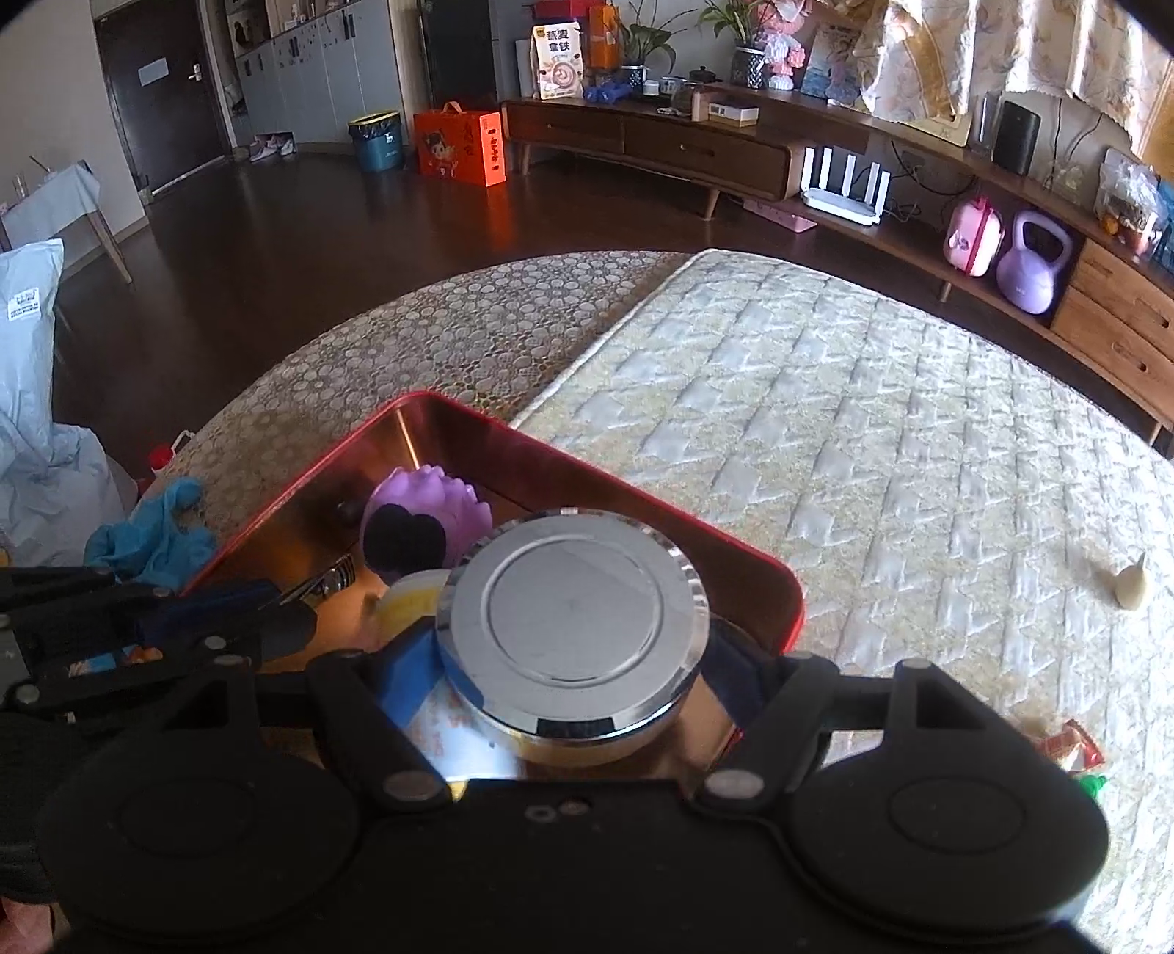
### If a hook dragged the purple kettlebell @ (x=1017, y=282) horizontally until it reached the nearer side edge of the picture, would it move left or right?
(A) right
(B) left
A

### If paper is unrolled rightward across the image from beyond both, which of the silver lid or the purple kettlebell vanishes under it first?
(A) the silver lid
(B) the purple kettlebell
A

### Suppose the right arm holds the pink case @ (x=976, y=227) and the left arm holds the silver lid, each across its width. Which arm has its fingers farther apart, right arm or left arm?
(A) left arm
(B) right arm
B

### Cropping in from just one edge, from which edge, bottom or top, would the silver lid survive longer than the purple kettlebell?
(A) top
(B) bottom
A

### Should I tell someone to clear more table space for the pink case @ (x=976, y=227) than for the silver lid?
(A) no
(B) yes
B

